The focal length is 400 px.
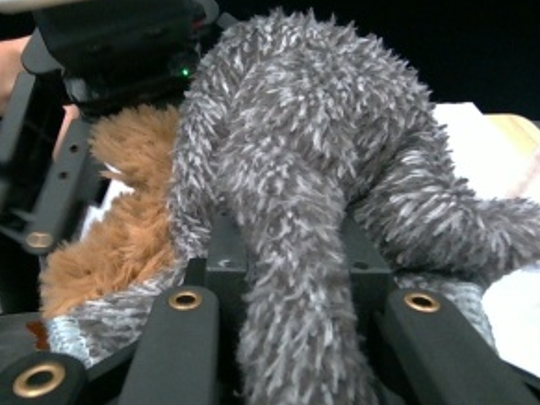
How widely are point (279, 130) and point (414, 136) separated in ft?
0.124

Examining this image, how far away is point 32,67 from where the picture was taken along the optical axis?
0.451ft

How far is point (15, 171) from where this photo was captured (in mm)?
131

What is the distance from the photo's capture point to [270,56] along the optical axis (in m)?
0.099

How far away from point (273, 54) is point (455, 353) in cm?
7.5

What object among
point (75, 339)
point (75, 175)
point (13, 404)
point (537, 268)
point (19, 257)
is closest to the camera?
point (13, 404)

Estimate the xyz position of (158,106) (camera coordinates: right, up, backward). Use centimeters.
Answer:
(-4.5, 3.8, -15.9)

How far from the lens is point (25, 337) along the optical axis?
372mm

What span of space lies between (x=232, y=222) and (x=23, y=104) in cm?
9.9

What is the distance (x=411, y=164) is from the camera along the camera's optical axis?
0.326ft

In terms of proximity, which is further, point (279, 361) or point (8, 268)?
point (8, 268)

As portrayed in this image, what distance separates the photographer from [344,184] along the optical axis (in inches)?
3.59

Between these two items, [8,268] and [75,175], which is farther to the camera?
[8,268]

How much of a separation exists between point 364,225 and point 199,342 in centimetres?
5.4

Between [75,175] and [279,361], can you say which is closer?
[279,361]

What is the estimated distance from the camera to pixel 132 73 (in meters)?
0.142

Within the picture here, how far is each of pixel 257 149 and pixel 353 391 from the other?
0.159 feet

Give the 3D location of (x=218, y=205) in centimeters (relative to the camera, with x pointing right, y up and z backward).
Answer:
(-1.2, -0.1, -9.1)

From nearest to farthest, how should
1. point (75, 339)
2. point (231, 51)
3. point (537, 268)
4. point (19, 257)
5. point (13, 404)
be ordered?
point (13, 404), point (75, 339), point (231, 51), point (537, 268), point (19, 257)

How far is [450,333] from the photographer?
6.5cm

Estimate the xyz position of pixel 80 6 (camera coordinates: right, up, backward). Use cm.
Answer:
(-6.0, 6.2, -12.3)

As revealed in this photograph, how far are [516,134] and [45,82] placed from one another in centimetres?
58.4

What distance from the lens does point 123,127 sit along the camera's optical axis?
134mm
